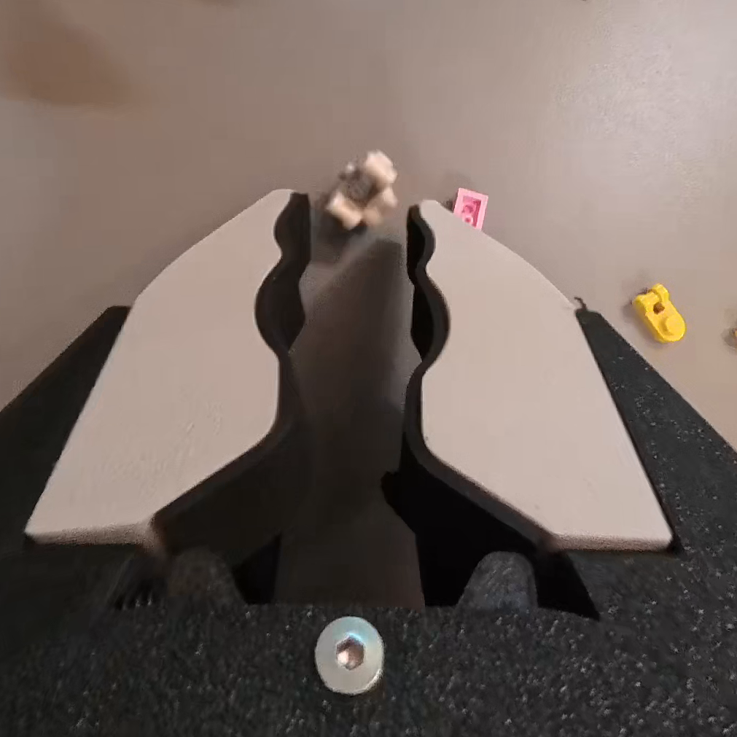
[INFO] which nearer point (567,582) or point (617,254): Point (567,582).
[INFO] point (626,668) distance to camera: 6 cm.
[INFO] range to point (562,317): 9 cm.
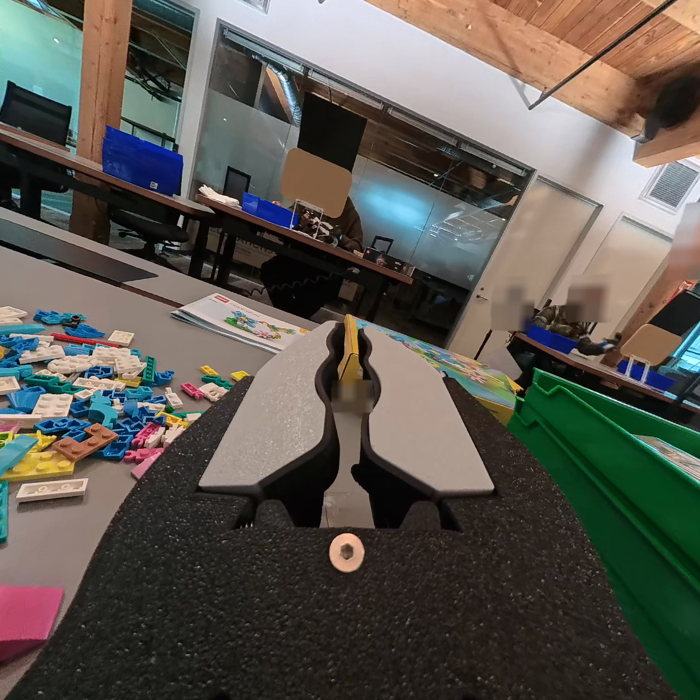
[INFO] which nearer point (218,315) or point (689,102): Point (218,315).
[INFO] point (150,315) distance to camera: 36 cm.
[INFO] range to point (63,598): 11 cm.
